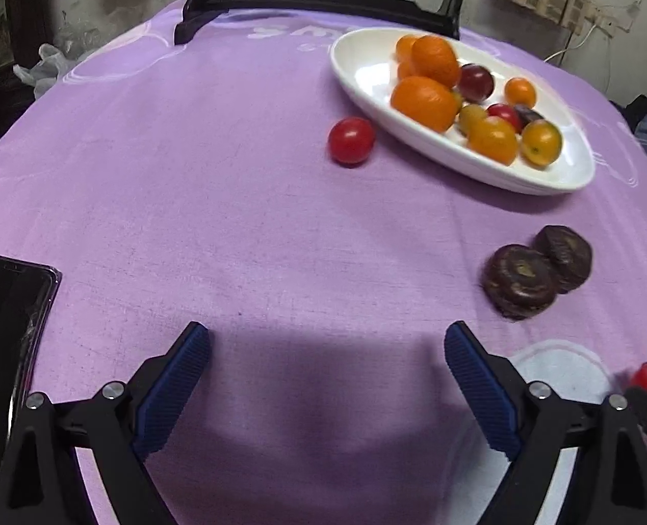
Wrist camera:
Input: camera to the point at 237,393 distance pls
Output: about 11.2 cm
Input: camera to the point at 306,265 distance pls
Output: about 14.6 cm
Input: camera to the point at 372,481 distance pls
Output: about 9.9 cm
